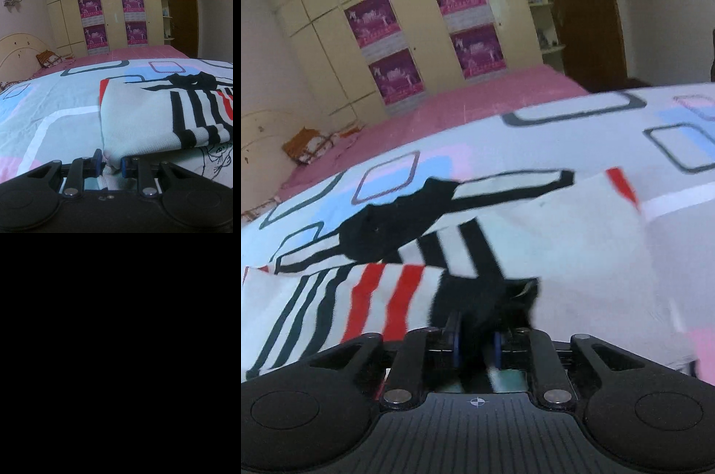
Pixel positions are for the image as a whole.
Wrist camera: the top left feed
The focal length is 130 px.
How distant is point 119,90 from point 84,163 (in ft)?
0.513

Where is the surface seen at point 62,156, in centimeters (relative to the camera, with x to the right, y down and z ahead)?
(-7.2, 5.3, 16.3)

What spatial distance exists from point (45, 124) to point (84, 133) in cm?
8.9

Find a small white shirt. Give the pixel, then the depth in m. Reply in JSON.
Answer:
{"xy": [140, 122], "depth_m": 0.170}

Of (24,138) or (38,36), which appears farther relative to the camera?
(38,36)

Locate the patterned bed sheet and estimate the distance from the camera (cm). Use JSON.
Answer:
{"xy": [42, 116], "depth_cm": 24.1}

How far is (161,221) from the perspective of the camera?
0.038m

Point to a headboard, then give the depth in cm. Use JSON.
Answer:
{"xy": [6, 59], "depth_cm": 84.2}

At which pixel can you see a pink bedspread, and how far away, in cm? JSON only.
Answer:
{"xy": [140, 52], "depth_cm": 145.0}

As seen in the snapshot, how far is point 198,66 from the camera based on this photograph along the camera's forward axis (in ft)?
1.264

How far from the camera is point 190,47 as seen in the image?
2.511m

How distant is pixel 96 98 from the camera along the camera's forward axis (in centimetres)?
27.2

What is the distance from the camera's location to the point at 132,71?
36.9 cm

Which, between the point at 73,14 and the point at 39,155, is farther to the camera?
the point at 73,14

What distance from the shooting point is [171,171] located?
7.8 centimetres

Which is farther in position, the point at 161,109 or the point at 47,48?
the point at 47,48

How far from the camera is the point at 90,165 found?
9.4 cm

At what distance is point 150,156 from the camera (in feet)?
0.465

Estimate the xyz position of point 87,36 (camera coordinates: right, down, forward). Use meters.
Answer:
(-0.486, -1.418, 1.999)

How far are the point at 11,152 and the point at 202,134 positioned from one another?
0.281 m

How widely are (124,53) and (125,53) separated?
1.3 cm
